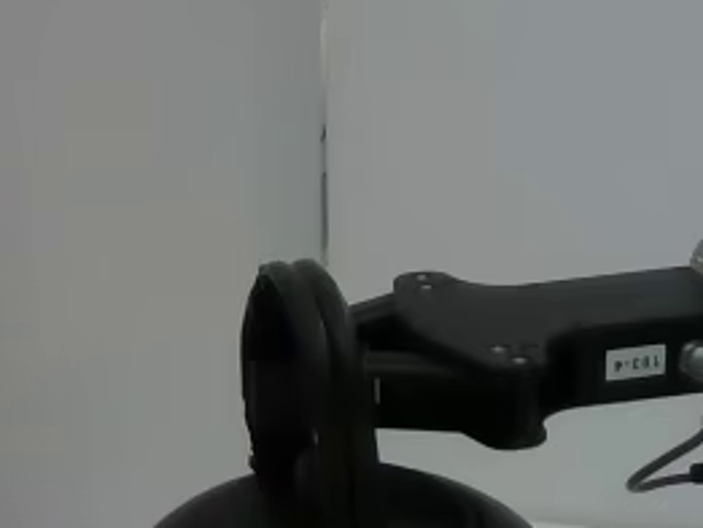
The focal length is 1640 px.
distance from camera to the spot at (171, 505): 84.9 cm
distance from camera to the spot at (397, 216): 98.2 cm
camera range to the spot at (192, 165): 85.9 cm
